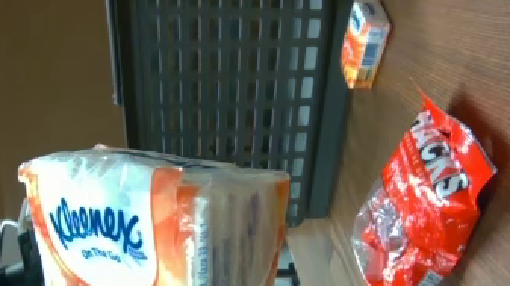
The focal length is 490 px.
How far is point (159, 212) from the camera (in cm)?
8.7
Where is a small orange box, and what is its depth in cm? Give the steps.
Position in the image: (366, 34)
Edge pixels: (345, 39), (384, 48)
Span in the image = √((384 − 345)² + (48 − 39)²) = 40 px
Physical span ≈ 4.1 cm
Distance from the camera = focal length × physical span ÷ span in the image = 490 × 4.1 ÷ 40 = 50.2 cm
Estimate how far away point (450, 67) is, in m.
0.353
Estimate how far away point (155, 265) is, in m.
0.094
